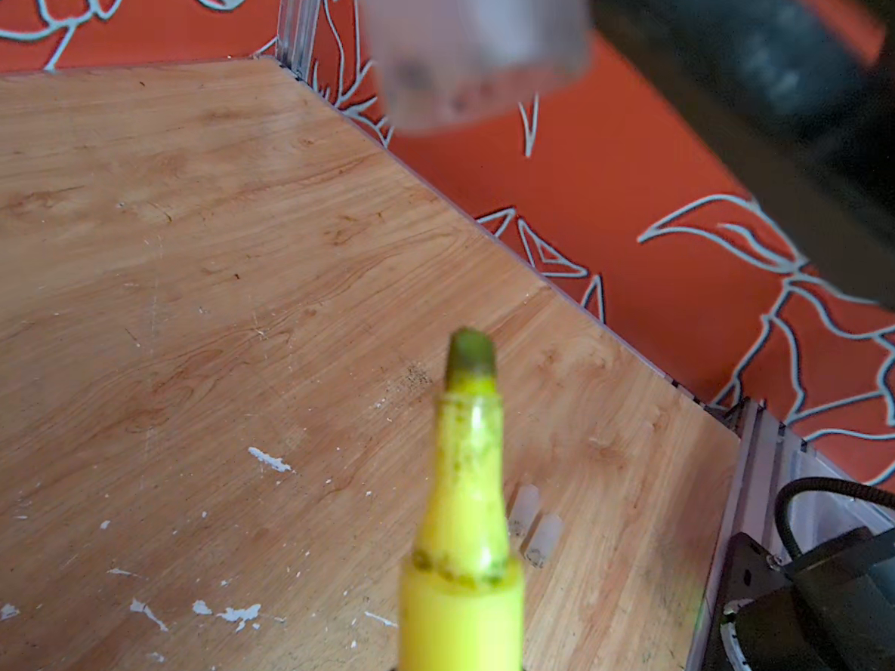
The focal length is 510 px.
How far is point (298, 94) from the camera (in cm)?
61.7
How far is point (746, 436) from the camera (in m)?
0.549
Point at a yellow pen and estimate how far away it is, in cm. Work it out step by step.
Location: (459, 597)
Edges: (400, 600), (524, 603)
Size in pixels = √((524 − 400)² + (603 − 600)²) = 124 px
Physical size ≈ 1.4 cm
Depth = focal length × physical size ÷ size in pixels = 510 × 1.4 ÷ 124 = 5.8 cm
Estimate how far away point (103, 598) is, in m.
0.249
